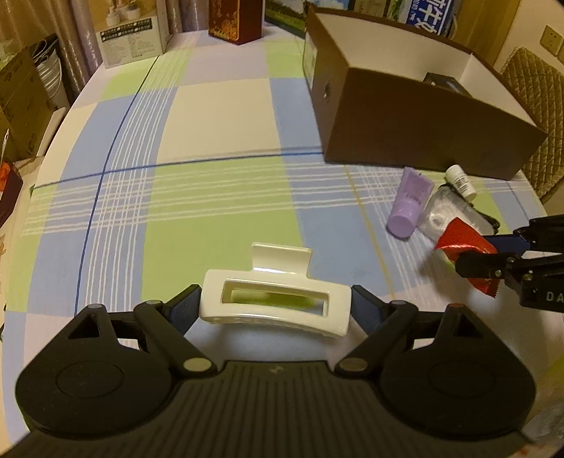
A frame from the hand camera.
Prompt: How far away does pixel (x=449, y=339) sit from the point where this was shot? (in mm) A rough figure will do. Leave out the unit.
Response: 63

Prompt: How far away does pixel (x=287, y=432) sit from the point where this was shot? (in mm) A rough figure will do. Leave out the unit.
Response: 40

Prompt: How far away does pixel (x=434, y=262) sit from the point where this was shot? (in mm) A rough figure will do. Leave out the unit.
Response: 238

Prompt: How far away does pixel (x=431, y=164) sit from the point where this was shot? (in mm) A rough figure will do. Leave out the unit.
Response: 292

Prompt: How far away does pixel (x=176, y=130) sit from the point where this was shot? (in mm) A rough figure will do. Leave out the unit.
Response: 302

